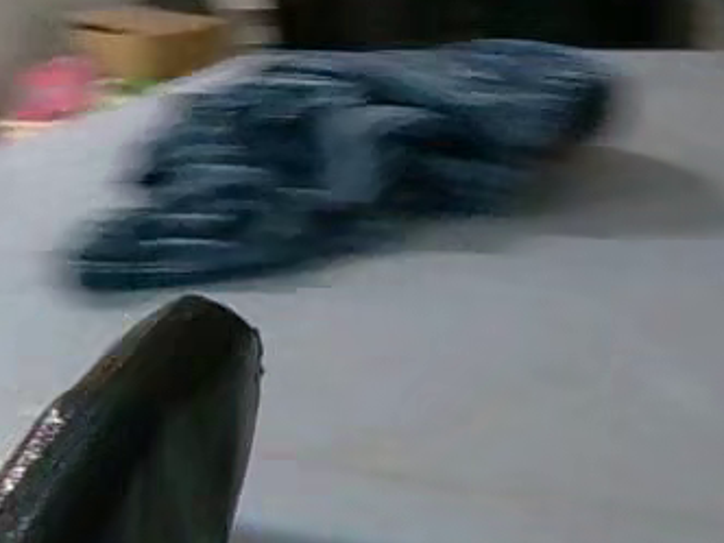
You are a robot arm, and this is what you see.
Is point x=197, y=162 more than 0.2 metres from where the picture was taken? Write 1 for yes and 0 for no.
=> 1
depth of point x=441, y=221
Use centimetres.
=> 49.2 centimetres
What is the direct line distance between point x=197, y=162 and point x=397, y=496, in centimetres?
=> 27.5 centimetres
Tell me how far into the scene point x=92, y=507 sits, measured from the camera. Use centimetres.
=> 6.7 centimetres
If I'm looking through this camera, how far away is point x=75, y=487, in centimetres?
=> 6.7 centimetres
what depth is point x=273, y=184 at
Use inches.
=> 19.1 inches
